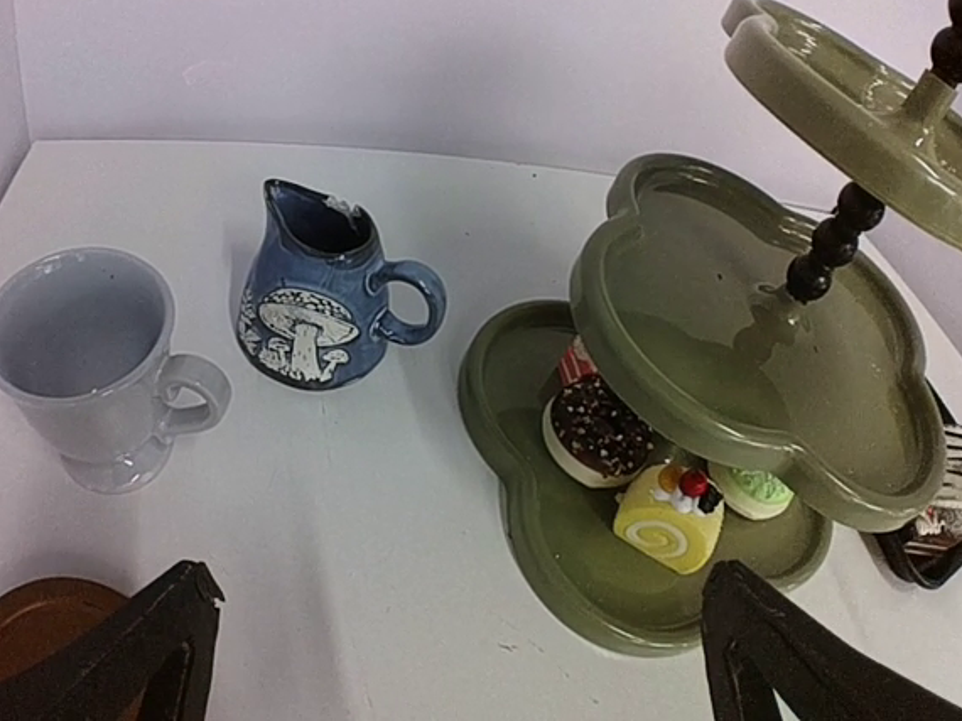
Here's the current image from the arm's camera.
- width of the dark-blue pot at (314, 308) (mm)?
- approx. 111 mm
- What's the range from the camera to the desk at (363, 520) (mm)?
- approx. 272 mm
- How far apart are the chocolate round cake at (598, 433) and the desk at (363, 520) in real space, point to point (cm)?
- approx. 13.9 cm
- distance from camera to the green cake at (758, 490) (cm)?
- approx. 31.0 cm
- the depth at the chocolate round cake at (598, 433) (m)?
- approx. 0.316 m
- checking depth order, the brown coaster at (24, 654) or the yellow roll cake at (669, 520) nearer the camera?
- the brown coaster
